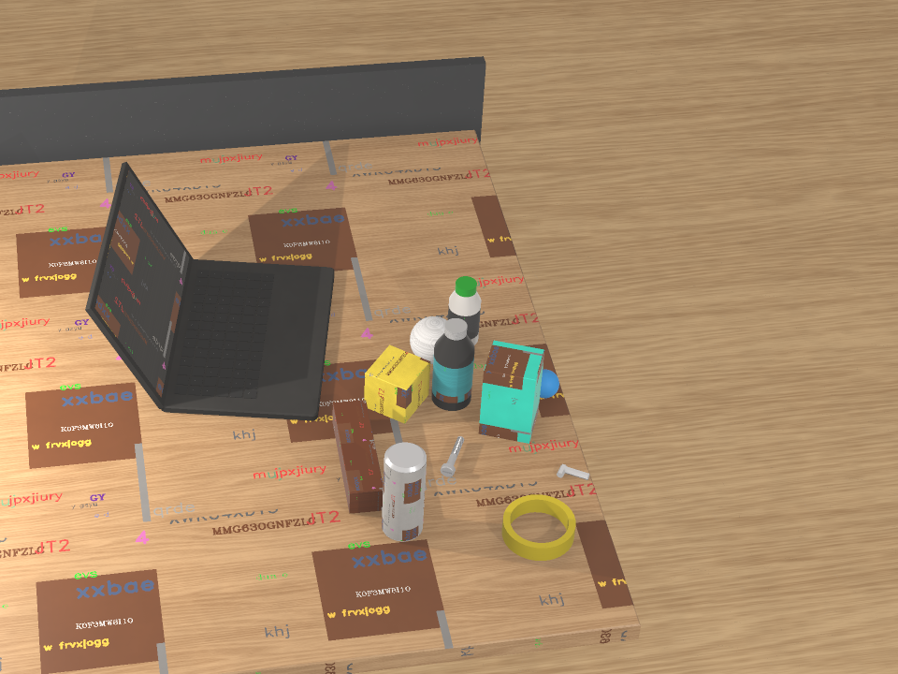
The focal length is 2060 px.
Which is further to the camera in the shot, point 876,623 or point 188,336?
point 876,623

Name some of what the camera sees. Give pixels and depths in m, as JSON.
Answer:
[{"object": "can", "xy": [403, 491], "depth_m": 2.578}]

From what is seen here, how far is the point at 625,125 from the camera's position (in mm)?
4478

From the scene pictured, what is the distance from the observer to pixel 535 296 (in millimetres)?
4041

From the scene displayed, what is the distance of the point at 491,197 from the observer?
3185mm

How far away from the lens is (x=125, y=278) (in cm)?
279.7

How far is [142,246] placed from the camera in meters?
2.88

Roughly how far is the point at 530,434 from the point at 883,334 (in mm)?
1432

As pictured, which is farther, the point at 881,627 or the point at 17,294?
the point at 881,627

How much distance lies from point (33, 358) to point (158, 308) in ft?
0.62

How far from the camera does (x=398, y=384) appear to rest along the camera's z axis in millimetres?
2769

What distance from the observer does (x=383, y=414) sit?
9.234 ft

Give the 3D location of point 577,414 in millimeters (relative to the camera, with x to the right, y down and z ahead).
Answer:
(237, 142, 3798)

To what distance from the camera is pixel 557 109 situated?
451.1cm

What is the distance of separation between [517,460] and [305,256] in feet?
1.68

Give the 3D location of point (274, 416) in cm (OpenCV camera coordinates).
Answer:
(-23.7, 10.7, 279.5)

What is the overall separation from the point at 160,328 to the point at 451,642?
64.7 centimetres

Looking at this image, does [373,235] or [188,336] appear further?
[373,235]
